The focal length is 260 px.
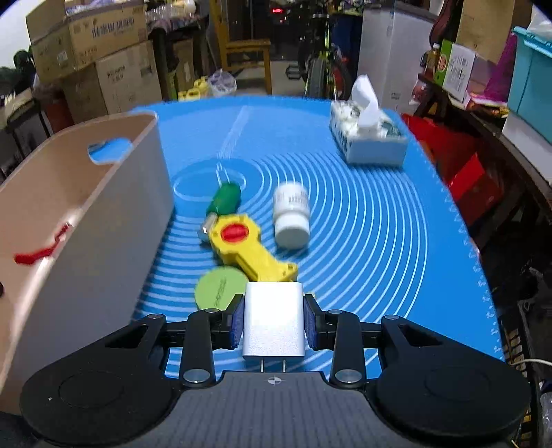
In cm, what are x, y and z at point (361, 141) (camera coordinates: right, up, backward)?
(12.0, 14.1, -32.6)

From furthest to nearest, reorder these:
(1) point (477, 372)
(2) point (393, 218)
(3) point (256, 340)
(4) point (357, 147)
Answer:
(4) point (357, 147)
(2) point (393, 218)
(3) point (256, 340)
(1) point (477, 372)

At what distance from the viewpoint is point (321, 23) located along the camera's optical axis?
2.474ft

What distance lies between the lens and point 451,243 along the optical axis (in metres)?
0.261

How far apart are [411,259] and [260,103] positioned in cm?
45.9

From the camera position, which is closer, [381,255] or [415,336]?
[415,336]

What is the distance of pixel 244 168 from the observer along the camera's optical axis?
0.351m

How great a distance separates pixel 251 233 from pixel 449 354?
0.202 meters

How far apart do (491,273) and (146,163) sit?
0.916 meters

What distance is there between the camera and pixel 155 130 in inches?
8.04

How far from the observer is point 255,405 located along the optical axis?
48 mm

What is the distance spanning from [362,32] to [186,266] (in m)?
2.034

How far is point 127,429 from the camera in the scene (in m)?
0.035

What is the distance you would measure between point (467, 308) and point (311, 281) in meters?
0.172

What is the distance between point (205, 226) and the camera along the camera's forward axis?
0.831 ft

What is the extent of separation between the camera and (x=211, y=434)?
3.9 centimetres

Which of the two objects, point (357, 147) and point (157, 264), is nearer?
point (157, 264)

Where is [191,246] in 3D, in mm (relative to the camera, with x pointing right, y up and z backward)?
(-88, -4, -263)

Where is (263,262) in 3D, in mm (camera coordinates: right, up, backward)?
(-10, -17, -222)

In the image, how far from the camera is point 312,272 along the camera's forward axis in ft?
0.793

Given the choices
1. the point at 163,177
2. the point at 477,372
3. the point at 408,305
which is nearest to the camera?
the point at 477,372

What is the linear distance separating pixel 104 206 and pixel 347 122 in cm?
34.3

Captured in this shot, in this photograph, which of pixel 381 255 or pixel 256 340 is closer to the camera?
pixel 256 340
